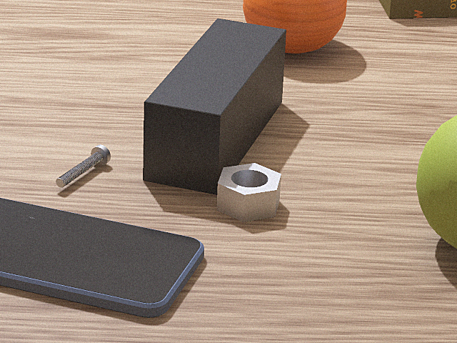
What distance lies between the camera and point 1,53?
1060 millimetres

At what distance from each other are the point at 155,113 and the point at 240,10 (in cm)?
26.3

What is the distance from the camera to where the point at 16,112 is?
985 mm

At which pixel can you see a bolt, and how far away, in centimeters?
[95,158], 92.1 centimeters

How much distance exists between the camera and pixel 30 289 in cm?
80.7

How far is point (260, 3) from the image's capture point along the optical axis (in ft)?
3.431

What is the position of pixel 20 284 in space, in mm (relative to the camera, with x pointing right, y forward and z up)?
(-103, 808, -56)

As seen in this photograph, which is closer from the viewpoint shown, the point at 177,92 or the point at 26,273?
the point at 26,273

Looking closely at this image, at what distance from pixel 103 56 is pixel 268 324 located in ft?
1.058

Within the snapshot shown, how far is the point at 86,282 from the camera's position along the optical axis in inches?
31.68

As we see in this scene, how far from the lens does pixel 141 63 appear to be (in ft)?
3.456

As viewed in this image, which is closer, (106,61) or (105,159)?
(105,159)

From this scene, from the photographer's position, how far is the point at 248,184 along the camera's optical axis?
2.954 ft

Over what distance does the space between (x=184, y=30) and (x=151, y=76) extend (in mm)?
77

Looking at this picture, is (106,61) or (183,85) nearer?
(183,85)

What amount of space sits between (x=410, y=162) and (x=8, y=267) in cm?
25.8

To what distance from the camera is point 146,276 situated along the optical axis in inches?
31.94

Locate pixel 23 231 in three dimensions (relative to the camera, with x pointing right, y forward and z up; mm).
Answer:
(-106, 846, -31)
